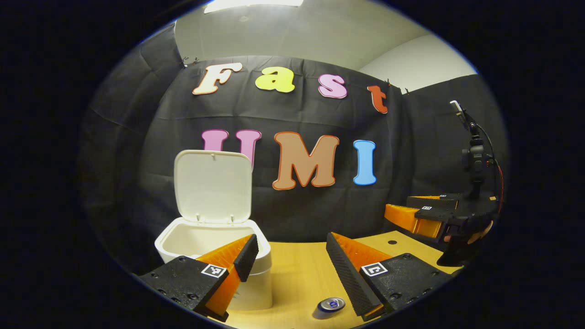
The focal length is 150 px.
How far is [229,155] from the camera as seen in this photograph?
1.003 feet

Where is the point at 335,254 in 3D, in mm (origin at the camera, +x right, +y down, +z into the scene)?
(38, 90, 103)

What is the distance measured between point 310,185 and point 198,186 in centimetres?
51.8

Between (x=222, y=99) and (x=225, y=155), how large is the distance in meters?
0.550

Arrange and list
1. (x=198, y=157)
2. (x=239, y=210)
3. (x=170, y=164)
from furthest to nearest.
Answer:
(x=170, y=164), (x=239, y=210), (x=198, y=157)

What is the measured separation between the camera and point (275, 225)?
680 mm

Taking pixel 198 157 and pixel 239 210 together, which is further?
pixel 239 210

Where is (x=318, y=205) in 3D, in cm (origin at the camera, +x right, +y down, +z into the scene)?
(13.5, 23.2, 70.8)

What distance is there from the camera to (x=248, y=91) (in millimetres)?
665

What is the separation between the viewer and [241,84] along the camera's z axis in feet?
2.173

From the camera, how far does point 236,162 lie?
0.314 metres

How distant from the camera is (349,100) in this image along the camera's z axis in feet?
2.354

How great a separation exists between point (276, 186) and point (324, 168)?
0.251 m

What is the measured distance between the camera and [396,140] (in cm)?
72.7

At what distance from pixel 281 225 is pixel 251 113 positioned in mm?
657

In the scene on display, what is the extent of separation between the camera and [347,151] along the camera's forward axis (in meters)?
0.710

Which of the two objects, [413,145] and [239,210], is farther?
[413,145]

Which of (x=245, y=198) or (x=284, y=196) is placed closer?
(x=245, y=198)

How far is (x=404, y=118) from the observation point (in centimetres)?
74.1

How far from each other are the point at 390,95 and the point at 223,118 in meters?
1.092

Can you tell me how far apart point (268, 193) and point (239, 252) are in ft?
1.898

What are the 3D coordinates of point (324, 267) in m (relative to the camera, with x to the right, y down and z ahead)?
(0.121, 0.431, 0.405)

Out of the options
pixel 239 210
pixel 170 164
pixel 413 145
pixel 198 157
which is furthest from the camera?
pixel 413 145
